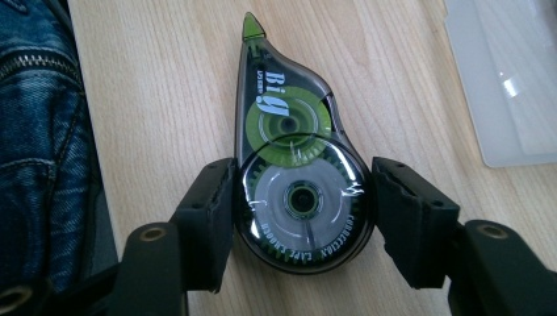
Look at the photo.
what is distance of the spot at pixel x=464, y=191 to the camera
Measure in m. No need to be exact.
Roughly 0.12 m
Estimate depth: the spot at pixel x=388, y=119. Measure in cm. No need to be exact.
Roughly 12 cm
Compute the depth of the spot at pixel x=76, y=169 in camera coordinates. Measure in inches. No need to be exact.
Roughly 6 in
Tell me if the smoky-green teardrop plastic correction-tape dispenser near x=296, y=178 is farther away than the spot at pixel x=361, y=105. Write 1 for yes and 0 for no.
0
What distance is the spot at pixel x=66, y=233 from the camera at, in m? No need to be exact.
Roughly 0.14 m
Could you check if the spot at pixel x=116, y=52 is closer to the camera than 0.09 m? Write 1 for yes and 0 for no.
0
